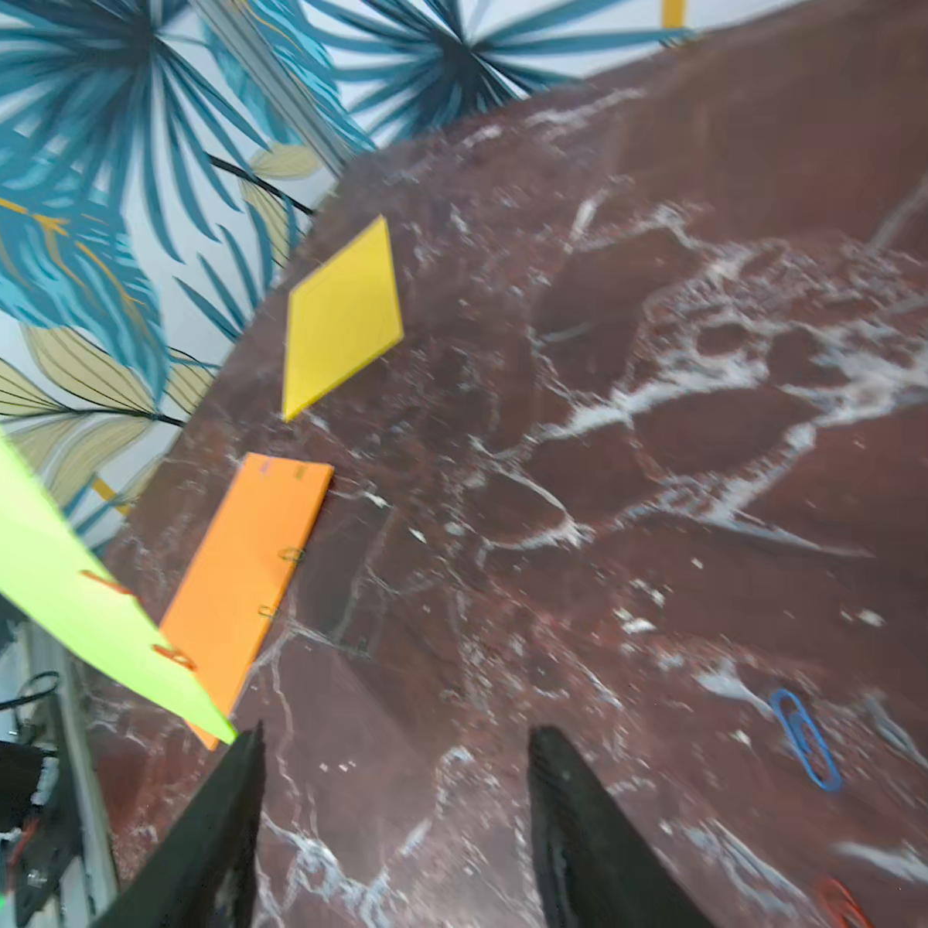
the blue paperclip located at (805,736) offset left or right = right 5.6 in
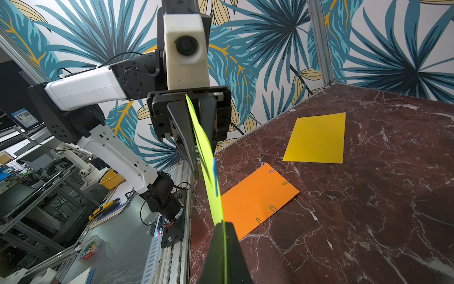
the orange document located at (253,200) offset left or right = right 3.1 in
